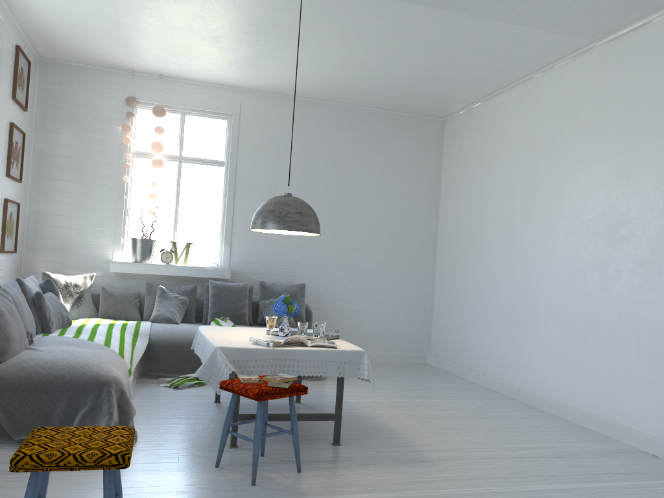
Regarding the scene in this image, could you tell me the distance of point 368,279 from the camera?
8.35 m

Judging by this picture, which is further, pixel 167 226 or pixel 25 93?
pixel 167 226

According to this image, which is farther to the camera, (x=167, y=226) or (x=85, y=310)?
(x=167, y=226)

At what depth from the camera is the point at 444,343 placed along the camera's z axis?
8.17m

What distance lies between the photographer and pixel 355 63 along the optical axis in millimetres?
6579

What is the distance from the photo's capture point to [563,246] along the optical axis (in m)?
5.86

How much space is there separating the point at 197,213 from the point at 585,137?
4822 millimetres

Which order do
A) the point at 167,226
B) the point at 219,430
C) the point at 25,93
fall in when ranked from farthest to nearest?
the point at 167,226, the point at 25,93, the point at 219,430

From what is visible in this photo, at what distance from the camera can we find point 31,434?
2360mm

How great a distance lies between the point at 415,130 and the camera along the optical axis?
337 inches

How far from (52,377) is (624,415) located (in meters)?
4.58

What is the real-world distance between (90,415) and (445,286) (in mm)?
5466

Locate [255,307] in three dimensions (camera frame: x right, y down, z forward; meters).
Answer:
(-0.99, 0.62, 7.49)

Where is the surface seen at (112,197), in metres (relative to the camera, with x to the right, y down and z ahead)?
(-2.82, -0.80, 7.38)

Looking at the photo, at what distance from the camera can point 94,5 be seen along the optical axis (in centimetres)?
551

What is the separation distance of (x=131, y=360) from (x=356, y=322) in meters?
3.84

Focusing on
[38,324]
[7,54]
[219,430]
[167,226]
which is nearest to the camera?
[219,430]

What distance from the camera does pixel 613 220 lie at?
5237 mm

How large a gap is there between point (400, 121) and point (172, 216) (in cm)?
356

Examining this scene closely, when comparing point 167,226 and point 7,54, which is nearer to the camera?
point 7,54

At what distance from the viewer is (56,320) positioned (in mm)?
5486

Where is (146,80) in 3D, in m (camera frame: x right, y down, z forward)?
(-2.42, -2.33, 7.49)

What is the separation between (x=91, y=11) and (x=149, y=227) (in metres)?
2.78
